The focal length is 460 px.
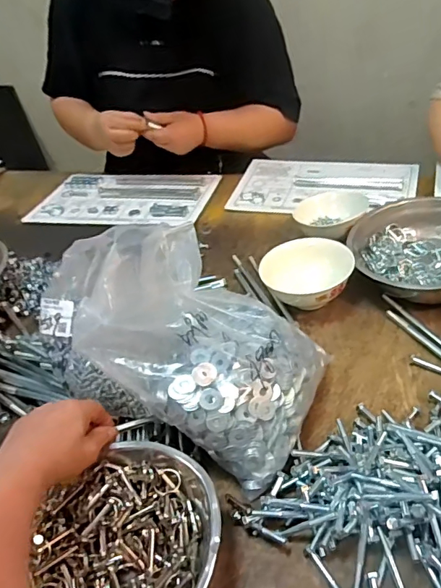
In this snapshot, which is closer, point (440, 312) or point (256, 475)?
point (256, 475)

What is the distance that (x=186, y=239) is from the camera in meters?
0.580

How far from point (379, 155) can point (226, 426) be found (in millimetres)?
1716

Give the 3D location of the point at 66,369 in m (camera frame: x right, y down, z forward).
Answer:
(-0.165, 0.093, 0.544)

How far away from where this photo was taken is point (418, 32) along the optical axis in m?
1.663

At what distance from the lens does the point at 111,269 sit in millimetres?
476

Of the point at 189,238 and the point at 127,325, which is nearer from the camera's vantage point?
the point at 127,325

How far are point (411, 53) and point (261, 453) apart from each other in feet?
5.544

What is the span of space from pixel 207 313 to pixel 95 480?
20.9cm

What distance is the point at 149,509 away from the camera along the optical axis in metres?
0.446

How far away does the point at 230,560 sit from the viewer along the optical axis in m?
0.416

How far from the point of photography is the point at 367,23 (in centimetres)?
174.0

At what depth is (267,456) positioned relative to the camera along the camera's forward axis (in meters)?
0.457

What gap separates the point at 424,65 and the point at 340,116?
35.6 centimetres

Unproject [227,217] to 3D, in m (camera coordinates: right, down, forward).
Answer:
(0.026, -0.140, 1.013)

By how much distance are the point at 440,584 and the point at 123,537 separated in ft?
1.001

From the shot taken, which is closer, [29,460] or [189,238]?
[29,460]

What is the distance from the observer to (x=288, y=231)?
0.927 metres

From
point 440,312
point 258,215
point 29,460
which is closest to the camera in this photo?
point 29,460

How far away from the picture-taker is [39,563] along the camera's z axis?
40.6 cm

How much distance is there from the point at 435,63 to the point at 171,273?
1.534 meters

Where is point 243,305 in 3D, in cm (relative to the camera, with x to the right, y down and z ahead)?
(3.1, 2.0, 54.3)

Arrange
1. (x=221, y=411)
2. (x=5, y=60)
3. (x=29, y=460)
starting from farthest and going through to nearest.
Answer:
1. (x=5, y=60)
2. (x=221, y=411)
3. (x=29, y=460)
